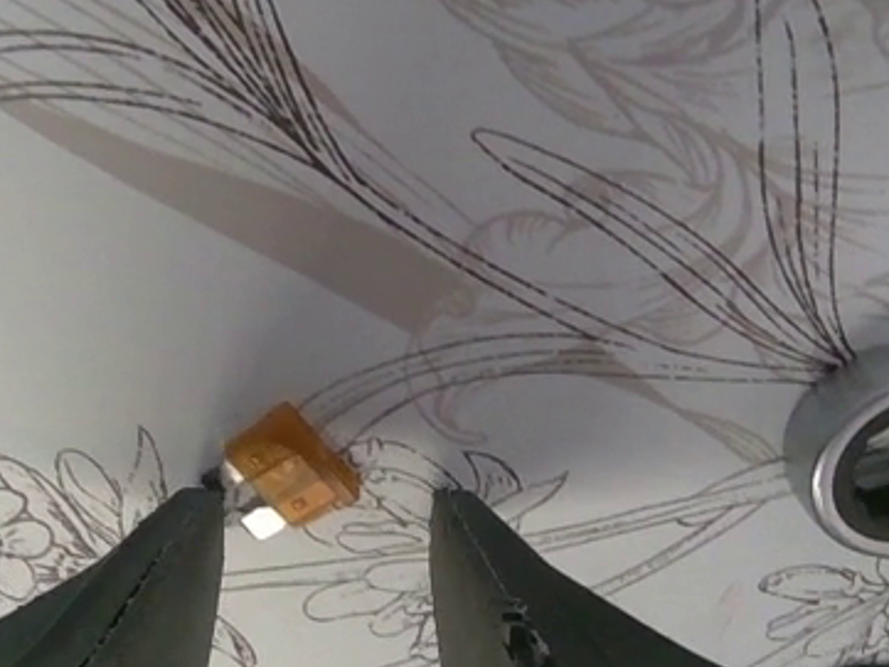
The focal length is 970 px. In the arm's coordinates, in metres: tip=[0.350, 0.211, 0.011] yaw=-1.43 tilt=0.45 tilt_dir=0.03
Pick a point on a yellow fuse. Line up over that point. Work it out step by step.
Yellow fuse: at (279, 456)
Going straight down, the gripper lands at: (303, 511)
Offset right in the picture ≈ -0.004 m
Offset up in the picture ≈ 0.010 m
Picture right, in the arm's axes = (cos(yaw), sin(yaw)) = (cos(-1.43), sin(-1.43)) = (0.140, -0.990)
Picture up, in the arm's axes = (-sin(yaw), cos(yaw)) = (0.990, 0.140)
Move = offset right × picture right + offset up × picture up = -0.004 × (0.140, -0.990) + 0.010 × (0.990, 0.140) = (0.009, 0.005) m
Goal = tip + move = (0.350, 0.211) + (0.009, 0.005) = (0.359, 0.216) m
Length of the move = √(0.009² + 0.005²) = 0.010 m
Lined up to begin with (within 0.02 m)? 0.010 < 0.02, so yes
